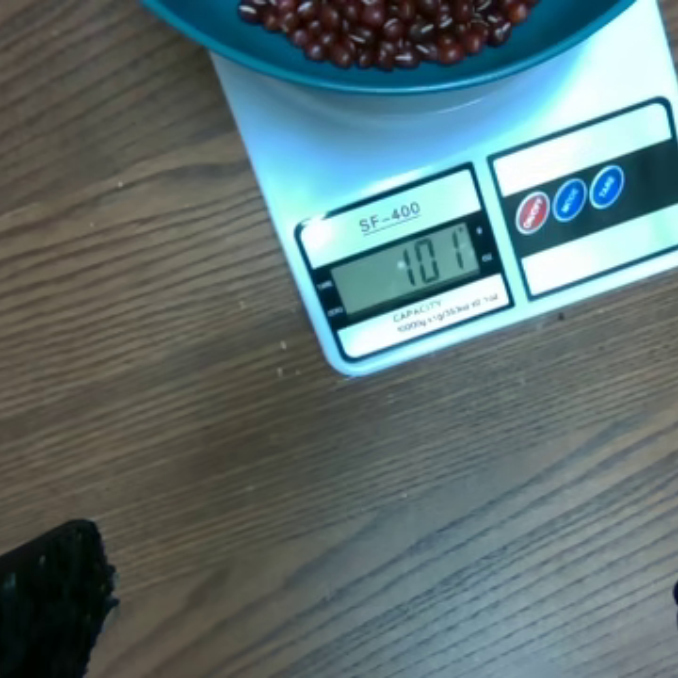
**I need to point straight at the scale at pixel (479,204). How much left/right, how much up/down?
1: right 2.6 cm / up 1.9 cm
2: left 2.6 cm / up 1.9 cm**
1

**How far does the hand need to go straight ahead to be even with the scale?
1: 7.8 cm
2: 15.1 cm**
2

